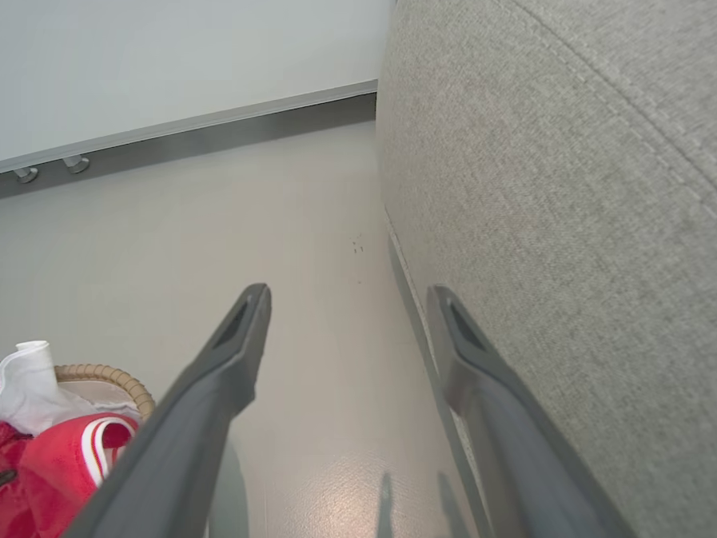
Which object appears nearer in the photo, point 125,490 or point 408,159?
point 125,490

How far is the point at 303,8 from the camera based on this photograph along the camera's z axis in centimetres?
50.8

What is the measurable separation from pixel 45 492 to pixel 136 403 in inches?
3.21

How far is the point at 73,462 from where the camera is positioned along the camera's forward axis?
0.216m

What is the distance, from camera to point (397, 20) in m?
0.275

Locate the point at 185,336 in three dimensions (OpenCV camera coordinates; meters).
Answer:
(-0.210, 0.082, 0.458)

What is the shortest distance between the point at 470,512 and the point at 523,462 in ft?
1.091

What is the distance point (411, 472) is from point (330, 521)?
0.085m

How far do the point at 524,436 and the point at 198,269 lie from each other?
519mm

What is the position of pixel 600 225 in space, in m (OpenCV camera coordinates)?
(0.075, -0.013, 0.125)

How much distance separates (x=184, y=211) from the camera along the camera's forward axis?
59.2cm

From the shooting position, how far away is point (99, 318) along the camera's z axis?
48.1cm

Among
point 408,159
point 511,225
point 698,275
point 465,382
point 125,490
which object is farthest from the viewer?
point 408,159

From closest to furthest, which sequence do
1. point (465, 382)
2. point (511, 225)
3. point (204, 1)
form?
1. point (465, 382)
2. point (511, 225)
3. point (204, 1)

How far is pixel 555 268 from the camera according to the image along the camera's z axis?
0.451ft

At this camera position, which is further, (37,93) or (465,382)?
(37,93)

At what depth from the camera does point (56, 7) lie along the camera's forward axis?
44.6cm

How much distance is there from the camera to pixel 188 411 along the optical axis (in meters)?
0.067

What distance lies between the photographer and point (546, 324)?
140 mm

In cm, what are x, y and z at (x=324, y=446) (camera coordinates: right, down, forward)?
(-3.3, 17.5, 37.1)

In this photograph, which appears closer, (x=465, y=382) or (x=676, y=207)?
(x=465, y=382)

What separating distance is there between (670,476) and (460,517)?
0.278 metres

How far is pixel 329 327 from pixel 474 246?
29.5 centimetres
